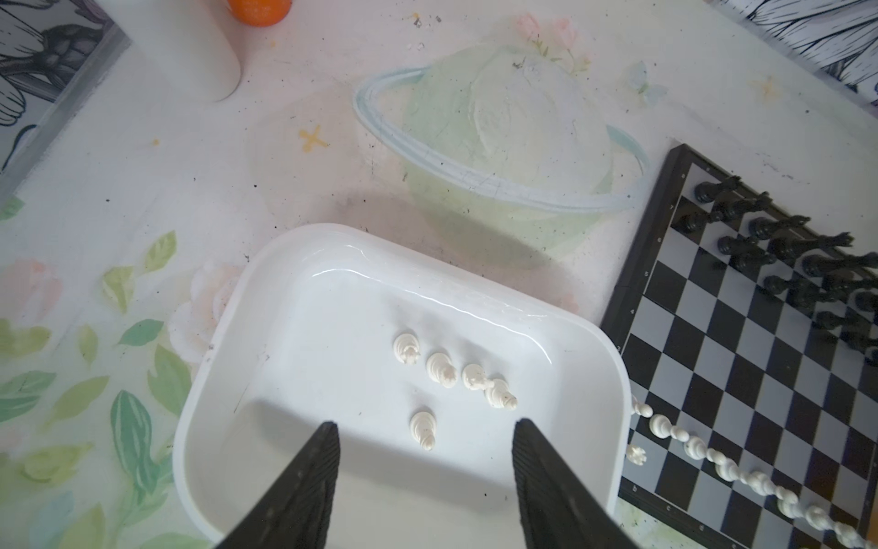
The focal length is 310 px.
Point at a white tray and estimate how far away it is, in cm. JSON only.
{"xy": [305, 380], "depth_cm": 22.5}
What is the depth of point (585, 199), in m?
0.28
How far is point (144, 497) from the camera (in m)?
0.20
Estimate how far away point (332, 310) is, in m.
0.23
